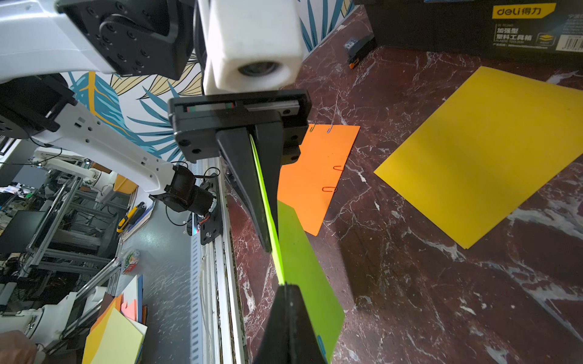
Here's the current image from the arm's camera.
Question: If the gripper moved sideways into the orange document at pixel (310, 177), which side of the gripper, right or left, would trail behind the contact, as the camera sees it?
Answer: Left.

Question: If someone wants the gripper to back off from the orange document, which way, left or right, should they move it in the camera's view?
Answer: Left.

